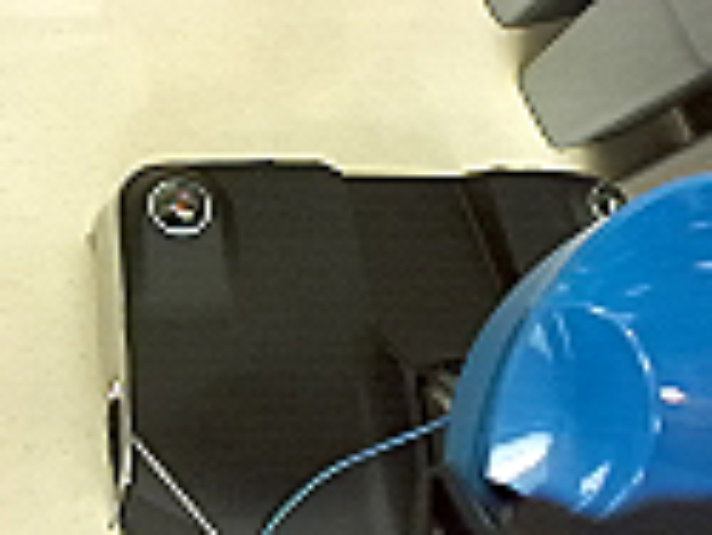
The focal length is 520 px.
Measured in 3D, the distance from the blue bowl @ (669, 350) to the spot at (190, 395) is 36.4 cm.
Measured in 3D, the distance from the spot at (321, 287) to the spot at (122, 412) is 20.3 cm.
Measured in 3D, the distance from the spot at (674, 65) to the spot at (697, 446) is 85.5 cm.
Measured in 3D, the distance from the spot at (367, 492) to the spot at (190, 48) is 76.7 cm.
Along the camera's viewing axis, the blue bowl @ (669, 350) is 19.6 cm out.
